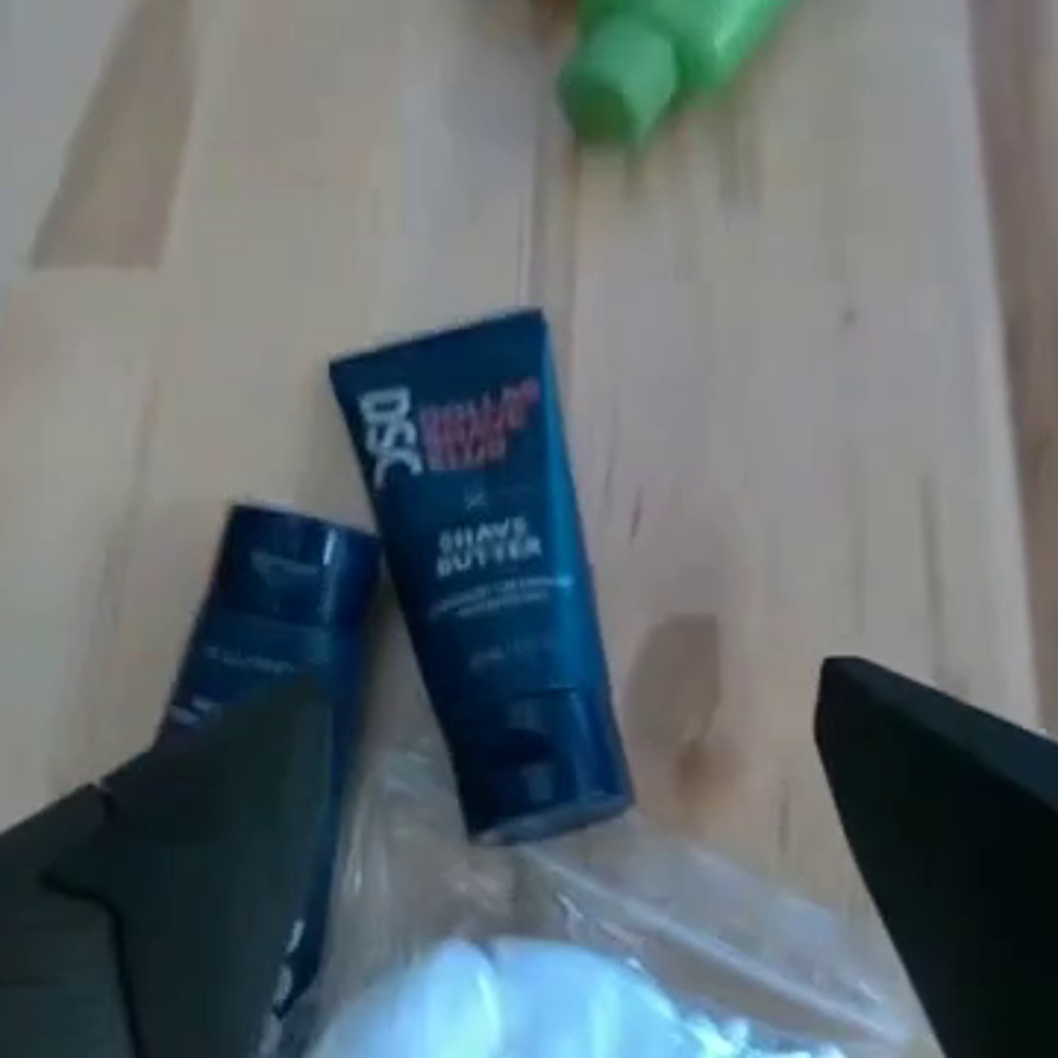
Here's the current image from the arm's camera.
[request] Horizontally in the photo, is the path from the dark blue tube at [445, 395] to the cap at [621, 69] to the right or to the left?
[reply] right
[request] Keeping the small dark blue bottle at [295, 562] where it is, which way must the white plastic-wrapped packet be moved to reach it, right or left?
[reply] left
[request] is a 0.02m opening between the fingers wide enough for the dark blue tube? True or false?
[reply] False.
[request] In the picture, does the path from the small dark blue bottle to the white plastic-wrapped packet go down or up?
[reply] down
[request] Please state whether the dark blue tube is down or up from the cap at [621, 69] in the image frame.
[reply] down
